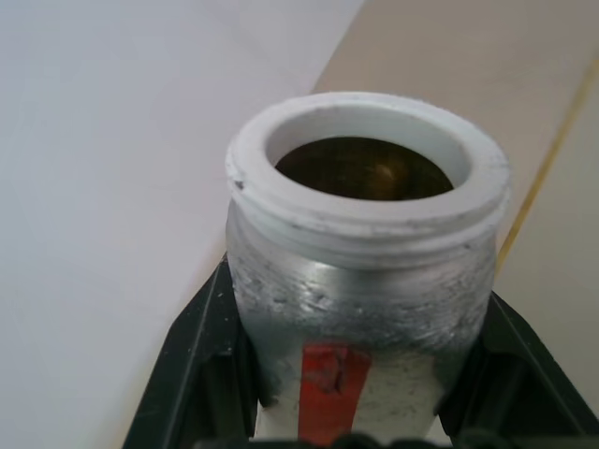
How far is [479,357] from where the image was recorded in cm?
6.4

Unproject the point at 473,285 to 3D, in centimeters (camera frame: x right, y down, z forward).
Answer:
(2.7, 0.9, 5.7)

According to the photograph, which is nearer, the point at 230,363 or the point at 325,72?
the point at 230,363

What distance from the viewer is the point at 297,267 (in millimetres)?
53

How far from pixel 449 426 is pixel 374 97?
62 millimetres

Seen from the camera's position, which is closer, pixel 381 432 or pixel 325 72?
pixel 381 432

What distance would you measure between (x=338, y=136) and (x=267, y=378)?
0.045 m

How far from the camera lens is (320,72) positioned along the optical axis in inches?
22.66

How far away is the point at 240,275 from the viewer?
60 millimetres

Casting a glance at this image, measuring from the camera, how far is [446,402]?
0.069 m

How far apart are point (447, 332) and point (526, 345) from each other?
0.061 ft

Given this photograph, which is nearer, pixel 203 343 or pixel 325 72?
pixel 203 343

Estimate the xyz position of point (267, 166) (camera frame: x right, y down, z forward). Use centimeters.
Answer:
(-0.5, -0.9, 5.5)

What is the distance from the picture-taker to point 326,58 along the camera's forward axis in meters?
0.575

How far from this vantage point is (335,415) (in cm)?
6.4

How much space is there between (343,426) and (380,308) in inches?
1.07

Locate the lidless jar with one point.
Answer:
(360, 235)

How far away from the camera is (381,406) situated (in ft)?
0.207
